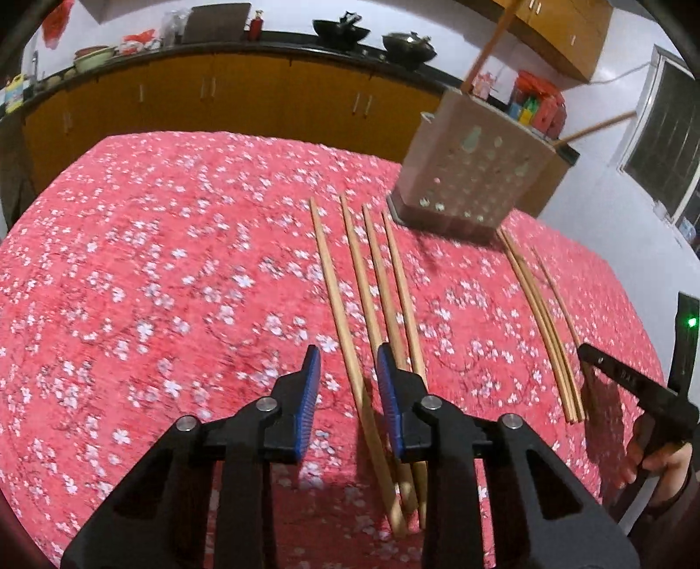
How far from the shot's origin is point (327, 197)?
0.259 m

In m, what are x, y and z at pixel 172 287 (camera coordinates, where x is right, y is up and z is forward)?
(-0.114, -0.002, 0.148)

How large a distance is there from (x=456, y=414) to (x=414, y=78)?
1405 mm

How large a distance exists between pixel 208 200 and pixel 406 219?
18.9 cm

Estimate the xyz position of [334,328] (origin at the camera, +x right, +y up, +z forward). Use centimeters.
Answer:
(-0.9, -2.7, 16.5)

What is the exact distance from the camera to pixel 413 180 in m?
0.232

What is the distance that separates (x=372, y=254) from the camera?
0.712 feet

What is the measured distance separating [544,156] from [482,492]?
28.7 cm

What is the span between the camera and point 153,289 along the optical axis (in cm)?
14.2

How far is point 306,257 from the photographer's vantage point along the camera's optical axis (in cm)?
19.7

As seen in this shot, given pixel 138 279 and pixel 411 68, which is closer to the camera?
pixel 138 279

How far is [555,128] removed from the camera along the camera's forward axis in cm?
129.8

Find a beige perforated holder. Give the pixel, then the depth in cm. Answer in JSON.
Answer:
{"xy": [473, 174], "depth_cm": 21.7}

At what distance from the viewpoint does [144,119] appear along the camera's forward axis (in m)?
0.908

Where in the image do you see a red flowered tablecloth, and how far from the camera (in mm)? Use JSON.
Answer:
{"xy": [174, 285], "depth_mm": 149}

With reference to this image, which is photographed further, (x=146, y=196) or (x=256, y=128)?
(x=256, y=128)

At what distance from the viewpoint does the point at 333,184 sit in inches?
10.93

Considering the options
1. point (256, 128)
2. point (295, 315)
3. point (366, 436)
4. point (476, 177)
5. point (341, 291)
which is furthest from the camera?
point (256, 128)

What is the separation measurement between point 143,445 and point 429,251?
26.3 cm
